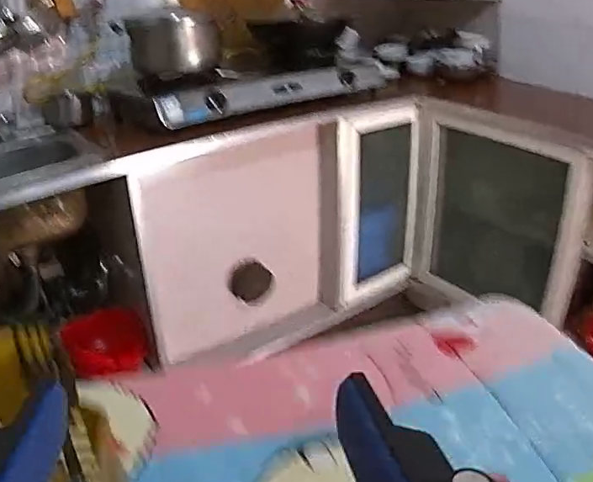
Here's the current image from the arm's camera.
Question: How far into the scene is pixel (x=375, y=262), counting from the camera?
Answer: about 1.66 meters

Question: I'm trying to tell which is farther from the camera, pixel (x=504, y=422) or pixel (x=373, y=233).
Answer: pixel (x=373, y=233)

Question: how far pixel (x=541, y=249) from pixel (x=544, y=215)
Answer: about 0.10 meters

